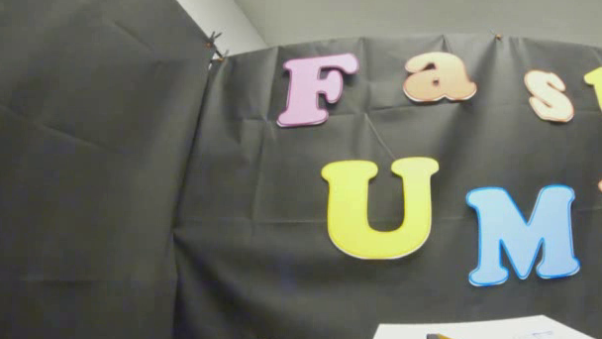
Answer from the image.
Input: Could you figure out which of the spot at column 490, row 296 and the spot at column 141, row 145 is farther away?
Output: spot at column 141, row 145
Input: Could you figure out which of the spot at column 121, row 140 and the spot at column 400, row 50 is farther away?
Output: spot at column 400, row 50
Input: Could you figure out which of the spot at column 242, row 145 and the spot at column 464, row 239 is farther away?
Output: spot at column 242, row 145
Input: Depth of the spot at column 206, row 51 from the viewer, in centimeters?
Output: 129.0
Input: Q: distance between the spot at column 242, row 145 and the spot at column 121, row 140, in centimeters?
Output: 42.1
